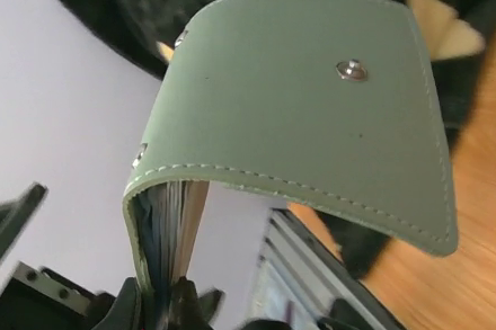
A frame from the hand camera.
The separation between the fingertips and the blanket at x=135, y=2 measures 38.6 cm.
